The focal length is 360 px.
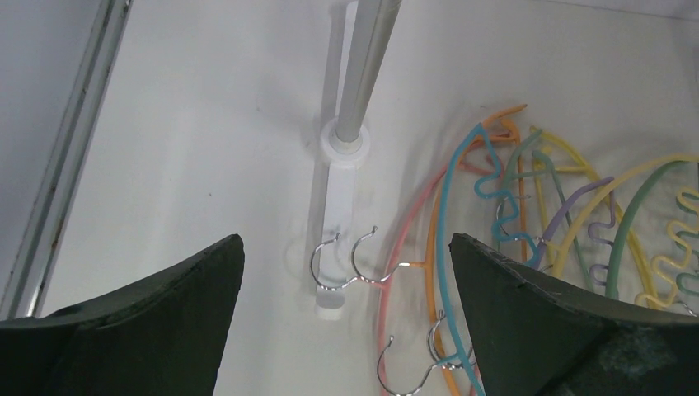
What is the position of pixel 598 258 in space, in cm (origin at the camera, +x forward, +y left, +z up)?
(40.5, -28.6, -6.8)

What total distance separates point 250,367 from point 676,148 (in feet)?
1.88

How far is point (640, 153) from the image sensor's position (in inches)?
17.40

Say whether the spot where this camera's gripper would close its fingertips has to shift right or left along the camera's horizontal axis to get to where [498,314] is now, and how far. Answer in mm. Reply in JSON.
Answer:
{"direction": "right", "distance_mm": 44}

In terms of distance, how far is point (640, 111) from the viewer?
1.499ft

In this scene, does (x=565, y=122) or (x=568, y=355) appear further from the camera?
(x=565, y=122)

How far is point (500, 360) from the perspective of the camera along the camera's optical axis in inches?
4.00

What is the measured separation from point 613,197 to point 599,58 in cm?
19.8

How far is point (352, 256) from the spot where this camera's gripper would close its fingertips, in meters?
0.20

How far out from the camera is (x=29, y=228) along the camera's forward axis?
0.39 m

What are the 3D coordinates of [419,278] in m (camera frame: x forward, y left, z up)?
(0.385, -0.075, -0.086)

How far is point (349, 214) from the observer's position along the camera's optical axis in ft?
1.24

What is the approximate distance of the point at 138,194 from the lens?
15.16 inches

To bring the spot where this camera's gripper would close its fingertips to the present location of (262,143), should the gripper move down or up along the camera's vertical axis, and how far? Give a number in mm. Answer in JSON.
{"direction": "up", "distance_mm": 82}

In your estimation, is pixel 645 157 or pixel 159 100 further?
pixel 645 157

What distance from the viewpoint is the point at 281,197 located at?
0.40m

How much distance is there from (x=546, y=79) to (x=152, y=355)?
0.52 m

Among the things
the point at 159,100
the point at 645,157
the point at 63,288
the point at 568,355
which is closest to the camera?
the point at 568,355

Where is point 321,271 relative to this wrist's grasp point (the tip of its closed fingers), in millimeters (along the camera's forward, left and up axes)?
(210, 28, -55)

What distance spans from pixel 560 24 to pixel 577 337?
55.0 centimetres

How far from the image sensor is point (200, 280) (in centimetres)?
10.6

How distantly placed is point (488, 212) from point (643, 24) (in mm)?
370

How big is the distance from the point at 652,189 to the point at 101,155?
65.2 cm

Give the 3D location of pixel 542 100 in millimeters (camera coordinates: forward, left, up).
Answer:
(450, -245, 127)

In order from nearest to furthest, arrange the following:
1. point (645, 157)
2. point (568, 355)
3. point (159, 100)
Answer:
point (568, 355)
point (159, 100)
point (645, 157)

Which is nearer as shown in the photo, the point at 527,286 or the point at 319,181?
the point at 527,286

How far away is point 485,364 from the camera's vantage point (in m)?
0.11
